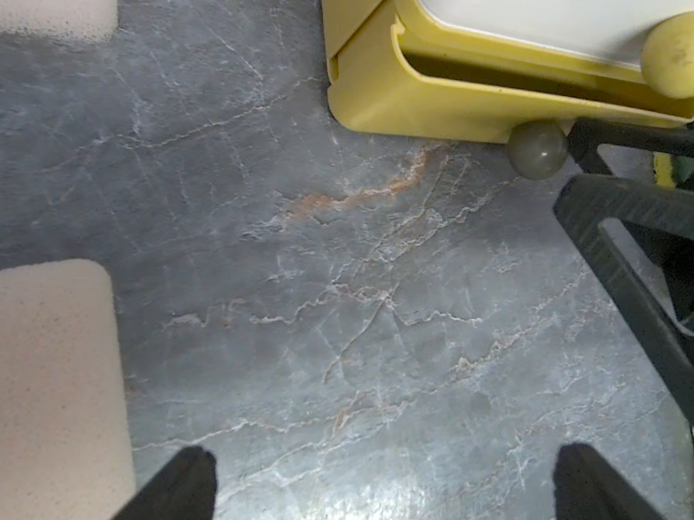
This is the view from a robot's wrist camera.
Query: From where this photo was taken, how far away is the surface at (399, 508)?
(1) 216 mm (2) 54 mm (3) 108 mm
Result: 1
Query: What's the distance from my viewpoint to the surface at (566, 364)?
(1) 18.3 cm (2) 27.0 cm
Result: 2
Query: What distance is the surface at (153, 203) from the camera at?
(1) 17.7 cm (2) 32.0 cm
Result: 1
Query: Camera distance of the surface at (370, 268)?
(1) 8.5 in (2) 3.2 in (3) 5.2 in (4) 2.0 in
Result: 1
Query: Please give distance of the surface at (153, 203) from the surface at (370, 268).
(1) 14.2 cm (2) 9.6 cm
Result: 2
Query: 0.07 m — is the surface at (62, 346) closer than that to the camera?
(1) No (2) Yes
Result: 1
